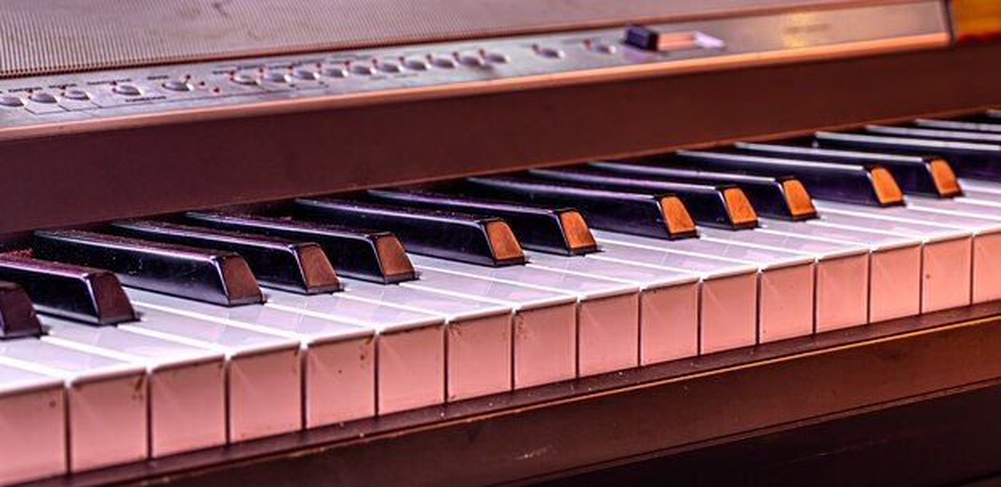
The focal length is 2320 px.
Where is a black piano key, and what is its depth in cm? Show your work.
Position in the image: (808, 173)
Edges: (658, 160), (901, 192)
Span in pixels = sqrt((901 - 658)^2 + (192 - 160)^2) = 245 px
Actual span: about 7.8 cm
Depth = focal length * actual span / span in pixels = 2320 * 7.8 / 245 = 73.9 cm
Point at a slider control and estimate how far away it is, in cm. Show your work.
Position in the image: (669, 39)
Edges: (626, 35), (725, 43)
Span in pixels = sqrt((725 - 626)^2 + (43 - 35)^2) = 99 px
Actual span: about 3.4 cm
Depth = focal length * actual span / span in pixels = 2320 * 3.4 / 99 = 79.7 cm
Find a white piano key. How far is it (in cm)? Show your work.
Position in the image: (322, 355)
Edges: (130, 291), (373, 390)
Span in pixels = sqrt((373 - 130)^2 + (390 - 291)^2) = 262 px
Actual span: about 6.5 cm
Depth = focal length * actual span / span in pixels = 2320 * 6.5 / 262 = 57.6 cm
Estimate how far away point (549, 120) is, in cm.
75.6
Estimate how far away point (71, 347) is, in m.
0.559
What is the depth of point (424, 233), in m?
0.657
